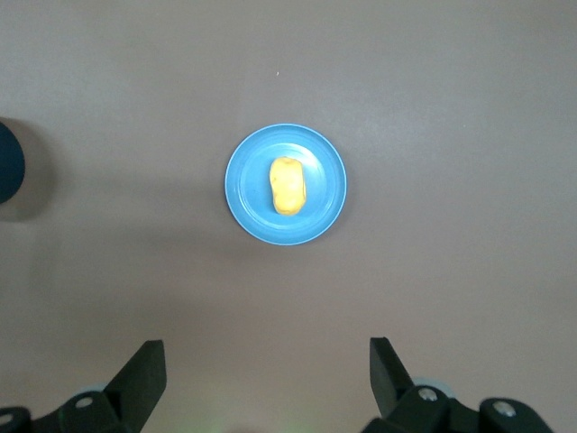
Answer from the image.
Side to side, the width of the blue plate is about 19 cm.
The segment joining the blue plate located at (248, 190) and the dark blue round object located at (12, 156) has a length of 38 cm.
